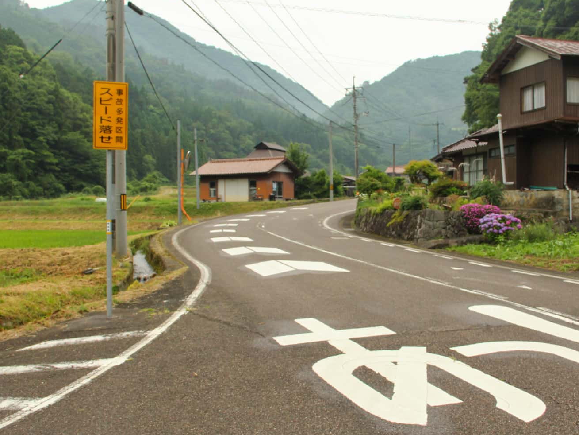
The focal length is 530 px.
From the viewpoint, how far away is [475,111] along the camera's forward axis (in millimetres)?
43365

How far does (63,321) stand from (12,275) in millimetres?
8057

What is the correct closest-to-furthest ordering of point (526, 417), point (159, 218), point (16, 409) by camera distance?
point (526, 417)
point (16, 409)
point (159, 218)

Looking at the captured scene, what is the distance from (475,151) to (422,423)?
84.5 feet

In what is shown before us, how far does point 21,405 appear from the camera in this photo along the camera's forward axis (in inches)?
173

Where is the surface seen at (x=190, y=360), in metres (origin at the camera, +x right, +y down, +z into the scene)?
(-0.98, 1.44, 5.42)

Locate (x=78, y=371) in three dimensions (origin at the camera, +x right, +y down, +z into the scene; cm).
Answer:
(-200, 147, 523)

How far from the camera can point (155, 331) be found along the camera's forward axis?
6.80 meters

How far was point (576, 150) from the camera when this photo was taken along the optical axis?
2051 cm

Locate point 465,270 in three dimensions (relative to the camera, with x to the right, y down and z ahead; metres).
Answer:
(4.03, 1.22, 11.85)

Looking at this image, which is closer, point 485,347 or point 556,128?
point 485,347

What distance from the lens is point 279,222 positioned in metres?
29.4

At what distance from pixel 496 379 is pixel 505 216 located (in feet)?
48.1

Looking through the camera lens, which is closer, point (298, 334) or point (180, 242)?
point (298, 334)

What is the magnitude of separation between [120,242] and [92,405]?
1074cm

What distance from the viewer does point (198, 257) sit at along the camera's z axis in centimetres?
1555

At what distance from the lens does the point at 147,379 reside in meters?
4.86

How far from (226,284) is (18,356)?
15.9 feet

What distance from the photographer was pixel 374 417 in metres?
3.72

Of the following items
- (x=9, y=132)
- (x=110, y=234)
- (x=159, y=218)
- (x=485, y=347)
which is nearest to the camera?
(x=485, y=347)

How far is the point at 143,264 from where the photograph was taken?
60.0 ft

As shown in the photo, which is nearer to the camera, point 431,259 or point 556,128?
point 431,259

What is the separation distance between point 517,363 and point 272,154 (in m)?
72.1
